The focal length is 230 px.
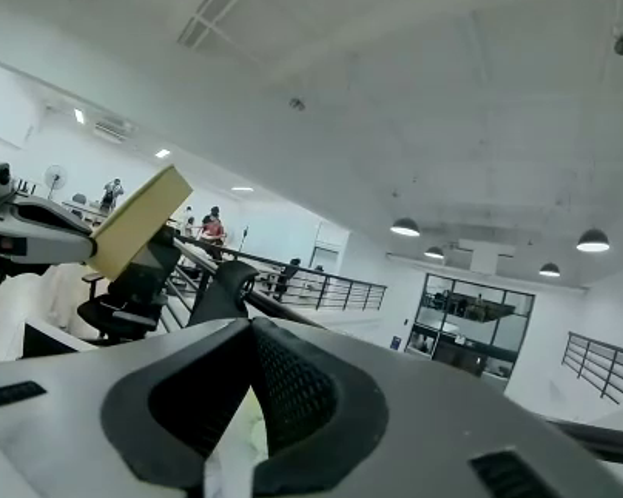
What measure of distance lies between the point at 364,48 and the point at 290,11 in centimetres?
63.0

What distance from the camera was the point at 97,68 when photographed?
1.07 meters

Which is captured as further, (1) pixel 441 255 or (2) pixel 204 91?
(1) pixel 441 255

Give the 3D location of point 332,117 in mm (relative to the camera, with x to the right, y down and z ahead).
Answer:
(272, -1369, 2265)

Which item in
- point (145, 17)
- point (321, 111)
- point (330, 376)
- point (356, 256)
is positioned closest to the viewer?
point (330, 376)

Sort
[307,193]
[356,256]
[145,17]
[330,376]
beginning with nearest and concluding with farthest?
[330,376], [145,17], [307,193], [356,256]

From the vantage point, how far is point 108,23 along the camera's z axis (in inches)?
35.29

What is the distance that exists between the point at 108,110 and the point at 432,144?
10.614 feet

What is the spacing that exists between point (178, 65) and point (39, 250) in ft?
7.56

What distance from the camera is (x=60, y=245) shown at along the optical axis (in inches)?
5.13

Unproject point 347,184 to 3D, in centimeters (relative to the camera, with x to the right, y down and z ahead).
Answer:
(52.9, -89.4, 324.5)

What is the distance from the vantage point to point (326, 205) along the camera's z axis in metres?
3.32

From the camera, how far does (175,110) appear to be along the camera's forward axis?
167.2cm

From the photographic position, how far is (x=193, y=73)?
61.15 inches

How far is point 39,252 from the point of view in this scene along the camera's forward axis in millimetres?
113

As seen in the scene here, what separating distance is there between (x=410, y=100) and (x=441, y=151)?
772 millimetres

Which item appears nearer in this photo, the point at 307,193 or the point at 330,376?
the point at 330,376

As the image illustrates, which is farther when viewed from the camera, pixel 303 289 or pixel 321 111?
pixel 303 289

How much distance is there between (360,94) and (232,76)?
1.23 metres

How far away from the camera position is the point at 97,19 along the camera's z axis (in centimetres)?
81.5

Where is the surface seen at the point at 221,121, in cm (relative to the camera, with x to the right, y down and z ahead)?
(-85.9, -127.2, 196.1)

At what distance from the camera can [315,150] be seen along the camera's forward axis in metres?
2.67

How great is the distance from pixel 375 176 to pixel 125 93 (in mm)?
3104
